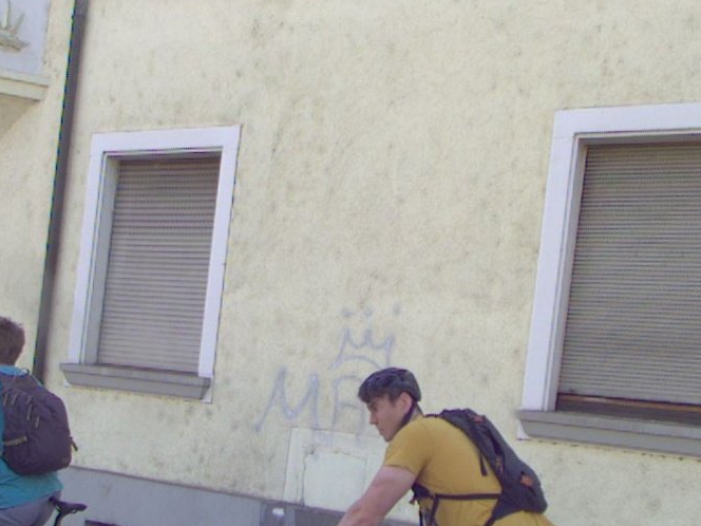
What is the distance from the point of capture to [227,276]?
8140 millimetres

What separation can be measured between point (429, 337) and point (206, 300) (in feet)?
6.44

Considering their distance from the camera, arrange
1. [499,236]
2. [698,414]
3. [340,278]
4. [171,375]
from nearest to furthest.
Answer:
[698,414] → [499,236] → [340,278] → [171,375]

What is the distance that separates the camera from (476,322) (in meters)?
7.16

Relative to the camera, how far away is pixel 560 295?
694 cm

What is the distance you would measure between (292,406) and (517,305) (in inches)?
71.6

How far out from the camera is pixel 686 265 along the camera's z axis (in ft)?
22.2

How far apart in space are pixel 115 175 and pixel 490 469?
6.14 metres

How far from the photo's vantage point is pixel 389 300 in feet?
24.6

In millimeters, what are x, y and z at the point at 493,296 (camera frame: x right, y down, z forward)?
(948, 228, 7130)

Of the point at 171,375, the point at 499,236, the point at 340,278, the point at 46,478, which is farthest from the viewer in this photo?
the point at 171,375

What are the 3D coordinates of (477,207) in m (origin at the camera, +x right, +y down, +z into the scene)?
(0.85, -0.34, 7.31)

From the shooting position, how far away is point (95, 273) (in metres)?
8.84

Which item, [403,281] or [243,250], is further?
[243,250]

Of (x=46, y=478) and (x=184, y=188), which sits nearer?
(x=46, y=478)

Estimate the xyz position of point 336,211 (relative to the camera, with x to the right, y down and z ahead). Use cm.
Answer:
(-12, -35, 778)

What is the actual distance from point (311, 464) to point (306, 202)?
6.16 ft

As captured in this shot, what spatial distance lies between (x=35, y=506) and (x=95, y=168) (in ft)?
15.0

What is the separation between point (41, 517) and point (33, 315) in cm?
444

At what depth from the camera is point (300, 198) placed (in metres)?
7.95

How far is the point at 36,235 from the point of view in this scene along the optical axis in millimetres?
9179

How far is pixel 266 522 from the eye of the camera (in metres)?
7.54
